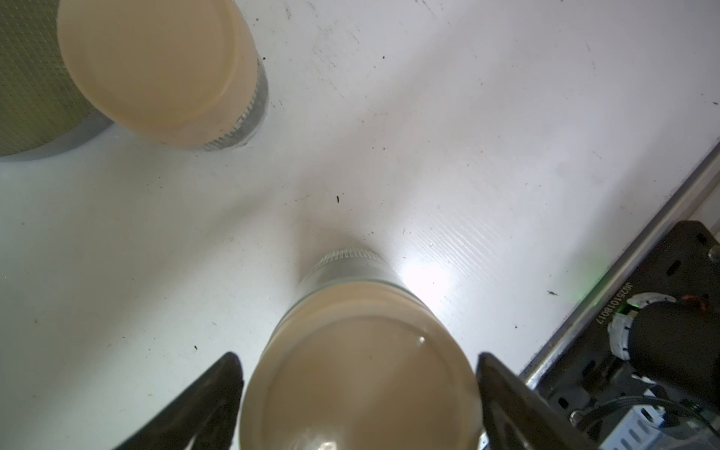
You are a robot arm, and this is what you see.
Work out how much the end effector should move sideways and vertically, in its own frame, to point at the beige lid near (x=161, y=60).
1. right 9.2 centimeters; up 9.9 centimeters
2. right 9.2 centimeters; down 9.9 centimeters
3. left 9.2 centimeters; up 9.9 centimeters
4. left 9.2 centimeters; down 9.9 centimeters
3.
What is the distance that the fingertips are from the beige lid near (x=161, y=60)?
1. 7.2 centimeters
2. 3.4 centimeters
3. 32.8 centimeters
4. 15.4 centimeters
4.
